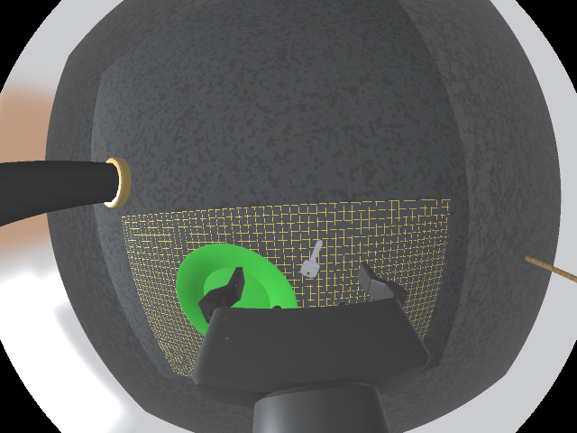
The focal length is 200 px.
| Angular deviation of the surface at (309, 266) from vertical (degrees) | 89° |
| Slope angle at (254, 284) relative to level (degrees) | 1° |
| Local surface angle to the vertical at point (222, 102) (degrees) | 90° |
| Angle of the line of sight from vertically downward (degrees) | 9° |
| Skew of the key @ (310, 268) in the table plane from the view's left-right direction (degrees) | 71° |
